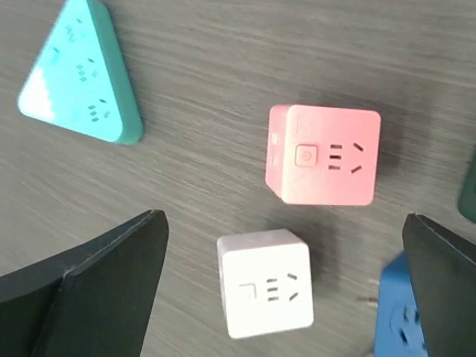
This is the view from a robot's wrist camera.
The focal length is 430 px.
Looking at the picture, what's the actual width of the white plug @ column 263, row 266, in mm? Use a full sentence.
Side to side, the width of the white plug @ column 263, row 266 is about 59 mm.
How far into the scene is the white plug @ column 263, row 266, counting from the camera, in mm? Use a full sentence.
Looking through the camera, the white plug @ column 263, row 266 is about 286 mm away.
